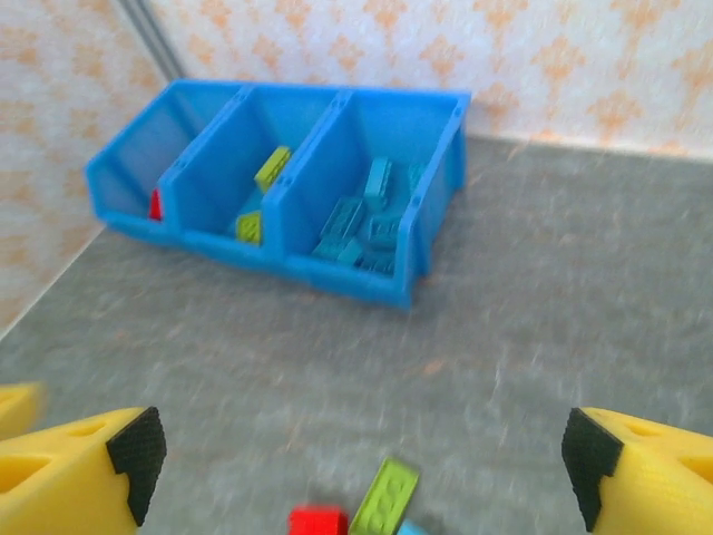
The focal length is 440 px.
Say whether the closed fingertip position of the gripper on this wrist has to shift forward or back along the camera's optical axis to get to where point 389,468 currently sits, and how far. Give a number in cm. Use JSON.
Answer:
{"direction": "forward", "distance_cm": 27.7}

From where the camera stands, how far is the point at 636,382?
0.374 m

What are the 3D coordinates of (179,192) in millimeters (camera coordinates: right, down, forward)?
(-216, -85, 517)

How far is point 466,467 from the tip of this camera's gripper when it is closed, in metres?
0.315

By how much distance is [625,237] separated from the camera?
0.461 m

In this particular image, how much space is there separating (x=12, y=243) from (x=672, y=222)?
859 mm

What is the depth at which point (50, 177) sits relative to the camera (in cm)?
65.7

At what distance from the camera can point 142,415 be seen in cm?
8.6

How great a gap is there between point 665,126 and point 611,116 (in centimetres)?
6.1

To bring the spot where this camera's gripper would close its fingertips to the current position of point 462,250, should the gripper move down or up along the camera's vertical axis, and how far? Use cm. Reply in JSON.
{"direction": "up", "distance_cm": 5.1}

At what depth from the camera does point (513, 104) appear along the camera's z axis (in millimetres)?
576

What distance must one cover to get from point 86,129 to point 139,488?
766 millimetres

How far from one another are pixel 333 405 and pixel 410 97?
1.153 ft

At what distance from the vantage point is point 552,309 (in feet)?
1.414

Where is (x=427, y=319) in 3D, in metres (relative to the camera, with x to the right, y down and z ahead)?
(0.069, 0.058, 0.455)

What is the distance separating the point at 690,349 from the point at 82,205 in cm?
83.5

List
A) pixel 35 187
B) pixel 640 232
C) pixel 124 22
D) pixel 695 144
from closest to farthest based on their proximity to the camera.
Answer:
1. pixel 640 232
2. pixel 695 144
3. pixel 35 187
4. pixel 124 22

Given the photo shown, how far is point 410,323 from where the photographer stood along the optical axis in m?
0.456

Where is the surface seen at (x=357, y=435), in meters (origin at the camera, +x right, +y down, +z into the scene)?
(-0.004, 0.157, 0.399)

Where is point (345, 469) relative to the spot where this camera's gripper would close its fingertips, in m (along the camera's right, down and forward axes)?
(-0.014, 0.147, 0.290)

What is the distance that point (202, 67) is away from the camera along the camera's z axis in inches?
30.51

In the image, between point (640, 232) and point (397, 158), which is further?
point (397, 158)

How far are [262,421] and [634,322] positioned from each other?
0.368 meters

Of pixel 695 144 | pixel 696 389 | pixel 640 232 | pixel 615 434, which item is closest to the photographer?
pixel 615 434

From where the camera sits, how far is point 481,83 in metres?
0.572

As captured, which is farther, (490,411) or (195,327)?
(195,327)

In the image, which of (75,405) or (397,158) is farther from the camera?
(397,158)
